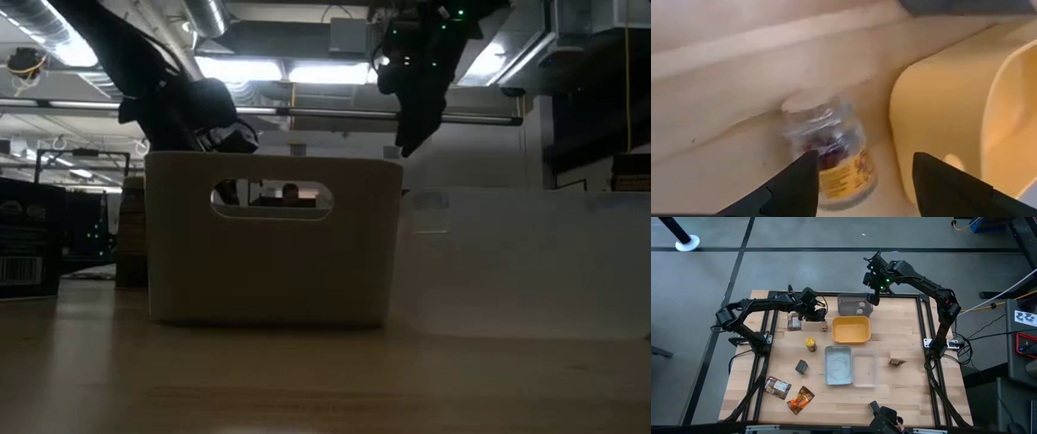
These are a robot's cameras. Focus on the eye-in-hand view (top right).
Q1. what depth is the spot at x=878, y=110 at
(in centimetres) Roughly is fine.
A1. Around 20cm.

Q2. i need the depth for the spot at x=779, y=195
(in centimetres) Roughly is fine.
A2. Around 7cm.

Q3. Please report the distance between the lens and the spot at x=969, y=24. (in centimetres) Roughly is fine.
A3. Around 24cm.

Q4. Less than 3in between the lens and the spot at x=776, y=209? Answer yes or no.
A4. Yes.

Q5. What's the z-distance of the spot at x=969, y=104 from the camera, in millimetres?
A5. Around 134mm.

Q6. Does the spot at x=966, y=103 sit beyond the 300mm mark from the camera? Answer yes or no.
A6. No.

